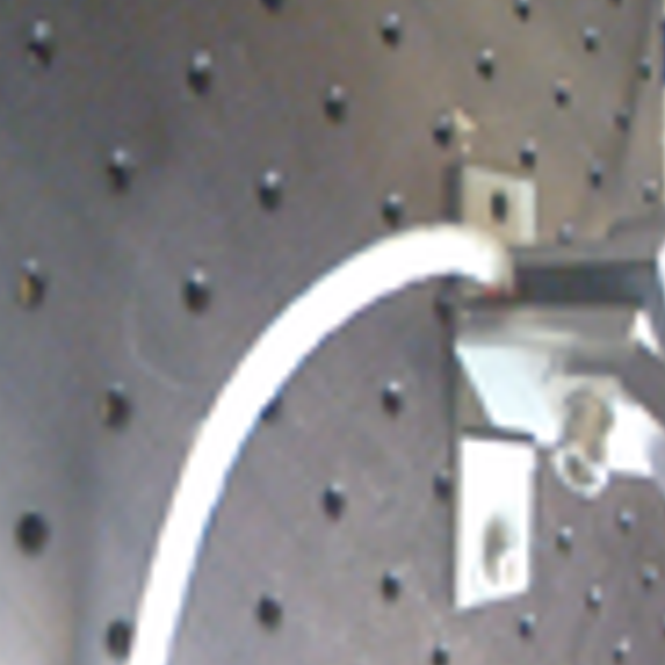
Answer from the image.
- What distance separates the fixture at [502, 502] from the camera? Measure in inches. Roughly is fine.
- Somewhere near 8 inches.
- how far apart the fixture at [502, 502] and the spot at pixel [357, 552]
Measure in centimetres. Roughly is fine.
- Close to 5 centimetres.
